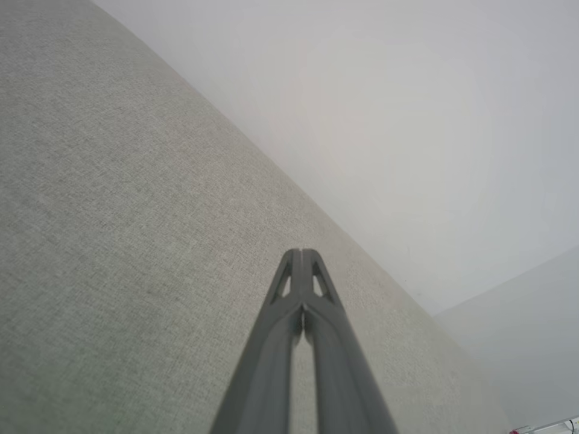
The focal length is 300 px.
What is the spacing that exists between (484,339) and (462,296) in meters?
0.213

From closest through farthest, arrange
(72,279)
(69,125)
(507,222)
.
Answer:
(72,279) → (69,125) → (507,222)

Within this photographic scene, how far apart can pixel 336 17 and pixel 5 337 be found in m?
0.567

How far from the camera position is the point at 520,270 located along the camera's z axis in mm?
706

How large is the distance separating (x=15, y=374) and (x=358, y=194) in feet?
1.993

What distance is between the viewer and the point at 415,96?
0.528 m

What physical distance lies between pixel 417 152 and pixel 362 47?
0.230m

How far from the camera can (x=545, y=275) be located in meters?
0.712

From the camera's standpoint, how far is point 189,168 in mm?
282

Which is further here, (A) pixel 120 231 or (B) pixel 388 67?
(B) pixel 388 67

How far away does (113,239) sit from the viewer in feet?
0.624

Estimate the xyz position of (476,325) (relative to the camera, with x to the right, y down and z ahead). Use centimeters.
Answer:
(54.7, 31.8, 83.8)

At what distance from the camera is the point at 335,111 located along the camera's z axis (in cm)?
56.9

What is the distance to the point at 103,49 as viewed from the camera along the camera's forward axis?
1.029 ft

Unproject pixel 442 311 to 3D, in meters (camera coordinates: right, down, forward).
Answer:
(0.432, 0.268, 0.821)

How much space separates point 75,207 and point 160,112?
0.161 meters

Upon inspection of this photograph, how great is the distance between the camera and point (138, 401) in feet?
0.499

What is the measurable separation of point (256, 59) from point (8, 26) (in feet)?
1.218

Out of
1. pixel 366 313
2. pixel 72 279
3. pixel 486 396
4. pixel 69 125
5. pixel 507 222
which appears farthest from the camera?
pixel 507 222

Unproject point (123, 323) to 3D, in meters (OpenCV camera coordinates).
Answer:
(-0.090, 0.058, 0.168)

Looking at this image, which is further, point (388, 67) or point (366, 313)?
point (388, 67)

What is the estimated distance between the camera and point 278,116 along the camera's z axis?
0.589 meters

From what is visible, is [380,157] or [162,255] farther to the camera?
[380,157]
